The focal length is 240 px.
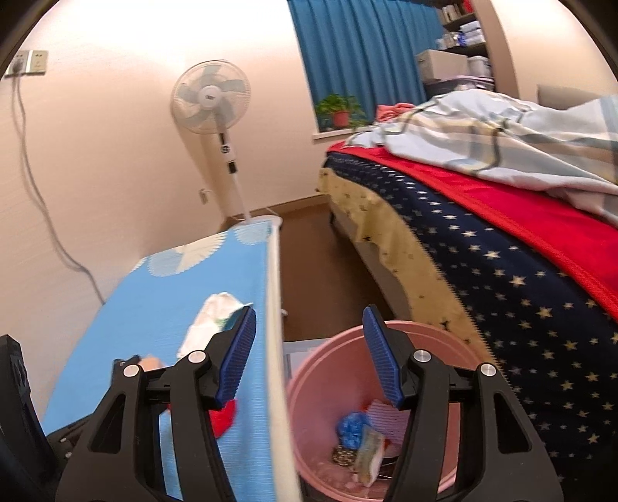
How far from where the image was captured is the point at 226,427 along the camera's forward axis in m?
0.182

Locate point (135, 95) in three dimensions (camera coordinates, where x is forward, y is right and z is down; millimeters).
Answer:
(610, -709, -649)

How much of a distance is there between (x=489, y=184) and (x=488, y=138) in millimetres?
107

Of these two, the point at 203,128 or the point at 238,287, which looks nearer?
the point at 238,287

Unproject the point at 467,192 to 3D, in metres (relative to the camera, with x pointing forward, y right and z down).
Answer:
(0.251, 0.206, -0.079)

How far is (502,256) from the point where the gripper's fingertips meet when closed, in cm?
18.8

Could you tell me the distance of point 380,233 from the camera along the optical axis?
502 mm

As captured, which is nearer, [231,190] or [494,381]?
[494,381]

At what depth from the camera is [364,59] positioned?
1669 millimetres

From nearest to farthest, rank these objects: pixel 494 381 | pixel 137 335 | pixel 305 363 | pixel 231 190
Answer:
pixel 494 381, pixel 305 363, pixel 137 335, pixel 231 190

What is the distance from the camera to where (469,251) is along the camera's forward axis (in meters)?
0.208

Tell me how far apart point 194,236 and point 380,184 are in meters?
0.975

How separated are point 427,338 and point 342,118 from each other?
5.790 feet

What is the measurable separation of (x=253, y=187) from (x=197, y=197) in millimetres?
441

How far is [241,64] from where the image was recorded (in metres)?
1.139

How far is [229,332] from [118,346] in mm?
405

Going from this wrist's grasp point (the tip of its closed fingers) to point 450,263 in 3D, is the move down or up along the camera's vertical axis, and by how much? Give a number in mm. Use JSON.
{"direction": "up", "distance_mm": 24}

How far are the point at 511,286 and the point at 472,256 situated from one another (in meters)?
0.058

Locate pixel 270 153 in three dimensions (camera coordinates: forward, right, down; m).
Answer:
(1.470, -0.256, -0.668)

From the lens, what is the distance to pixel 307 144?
1481mm

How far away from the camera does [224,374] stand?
7.1 cm

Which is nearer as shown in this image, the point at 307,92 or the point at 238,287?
the point at 238,287

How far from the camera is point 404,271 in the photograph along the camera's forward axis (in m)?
0.414

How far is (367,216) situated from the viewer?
0.527 metres

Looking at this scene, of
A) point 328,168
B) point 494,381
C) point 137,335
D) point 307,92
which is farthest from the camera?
point 307,92

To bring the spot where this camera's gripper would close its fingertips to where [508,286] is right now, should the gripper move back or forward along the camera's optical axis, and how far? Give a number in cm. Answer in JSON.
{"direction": "forward", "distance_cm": 2.8}

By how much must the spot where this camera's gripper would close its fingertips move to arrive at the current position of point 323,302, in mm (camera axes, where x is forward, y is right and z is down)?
(719, 51, 141)
